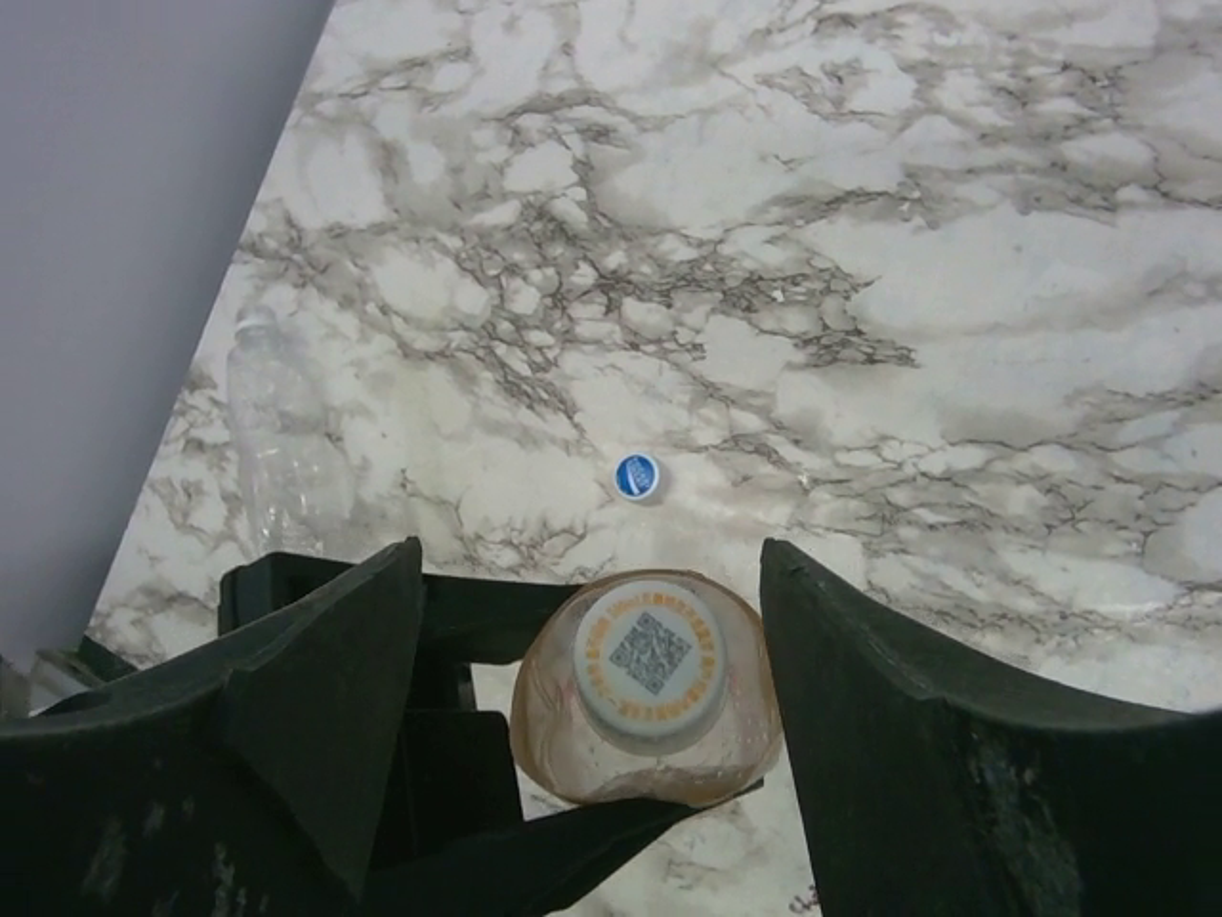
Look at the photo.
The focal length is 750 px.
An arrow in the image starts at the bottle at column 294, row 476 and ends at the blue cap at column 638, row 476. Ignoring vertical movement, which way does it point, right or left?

Right.

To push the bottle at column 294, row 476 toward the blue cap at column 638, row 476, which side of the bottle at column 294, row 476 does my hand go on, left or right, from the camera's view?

Left.

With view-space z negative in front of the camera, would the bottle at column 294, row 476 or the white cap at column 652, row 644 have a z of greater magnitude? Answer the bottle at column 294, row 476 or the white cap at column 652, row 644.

The bottle.

